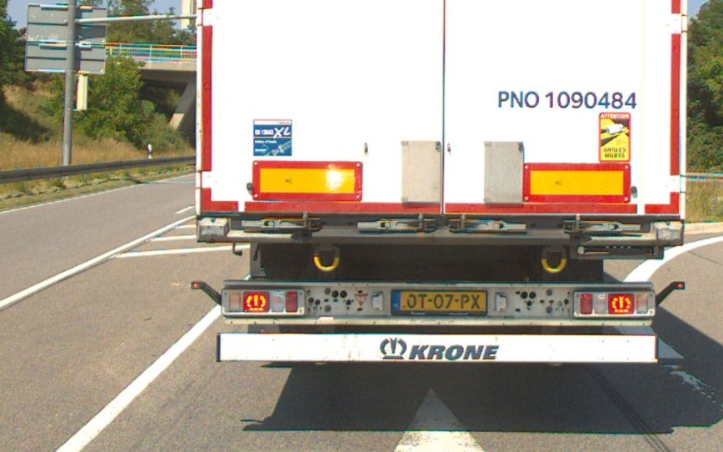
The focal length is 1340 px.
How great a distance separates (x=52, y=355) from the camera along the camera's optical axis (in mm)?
9901

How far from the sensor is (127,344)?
34.5 feet

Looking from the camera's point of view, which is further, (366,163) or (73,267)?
(73,267)

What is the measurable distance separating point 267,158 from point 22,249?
1266 centimetres

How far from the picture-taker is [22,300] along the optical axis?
43.7 ft

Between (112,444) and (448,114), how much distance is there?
2.40 m

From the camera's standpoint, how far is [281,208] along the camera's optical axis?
6.97 meters

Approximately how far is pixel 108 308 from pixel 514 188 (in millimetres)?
6300

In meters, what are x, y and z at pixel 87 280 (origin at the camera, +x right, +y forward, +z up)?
(-3.01, 15.05, -0.56)

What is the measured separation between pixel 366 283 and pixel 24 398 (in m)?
2.70

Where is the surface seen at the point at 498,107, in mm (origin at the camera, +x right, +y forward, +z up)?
(726, 7068, 592)

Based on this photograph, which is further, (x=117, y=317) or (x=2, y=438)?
(x=117, y=317)

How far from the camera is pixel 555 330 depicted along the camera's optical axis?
939 centimetres

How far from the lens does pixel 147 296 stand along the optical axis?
13.6 metres

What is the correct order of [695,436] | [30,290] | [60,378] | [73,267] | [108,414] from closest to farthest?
[695,436] < [108,414] < [60,378] < [30,290] < [73,267]

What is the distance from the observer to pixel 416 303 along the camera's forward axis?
23.9 feet

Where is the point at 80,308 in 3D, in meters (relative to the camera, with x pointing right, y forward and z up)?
(-2.59, 12.67, -0.72)

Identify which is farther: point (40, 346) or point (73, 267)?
point (73, 267)

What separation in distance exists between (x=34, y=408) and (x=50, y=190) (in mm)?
30830

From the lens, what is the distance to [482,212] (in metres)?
6.93

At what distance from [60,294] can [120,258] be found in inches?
167

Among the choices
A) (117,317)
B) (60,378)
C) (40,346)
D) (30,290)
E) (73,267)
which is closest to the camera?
(60,378)

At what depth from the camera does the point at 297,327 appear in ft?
30.6
